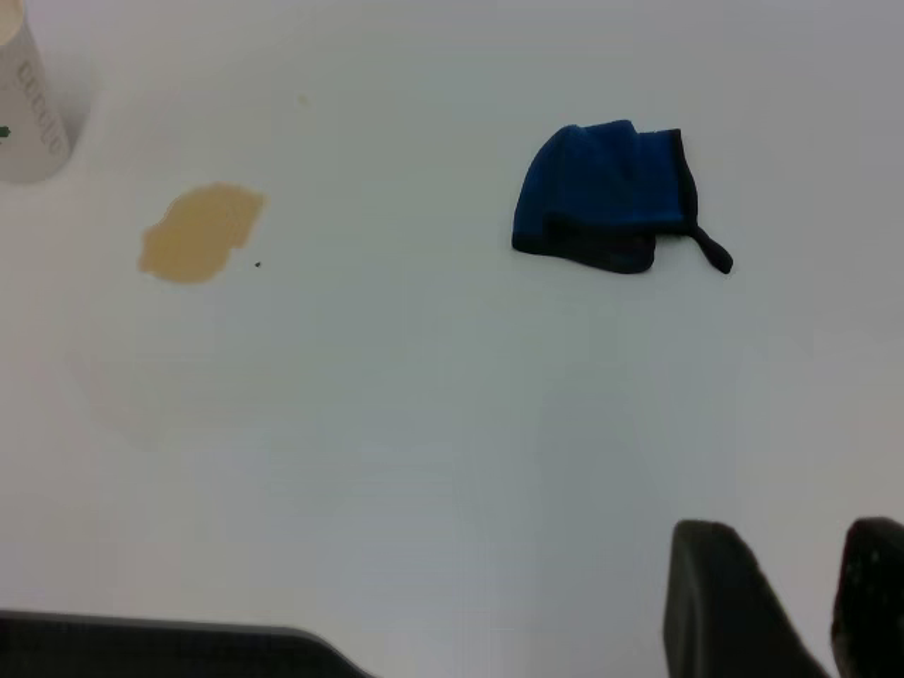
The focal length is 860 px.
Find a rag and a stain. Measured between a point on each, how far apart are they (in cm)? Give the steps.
Rag: at (601, 198), depth ≈ 60.8 cm
Stain: at (201, 233), depth ≈ 62.3 cm
Offset across the image ≈ 28.7 cm
Depth offset = 62.3 − 60.8 = 1.5 cm
Straight-line distance = √(offset across the image² + depth offset²) = √(28.7² + 1.5²) = 28.7 cm
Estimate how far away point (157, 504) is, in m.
0.511
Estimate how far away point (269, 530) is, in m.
0.500
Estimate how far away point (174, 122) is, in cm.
68.5
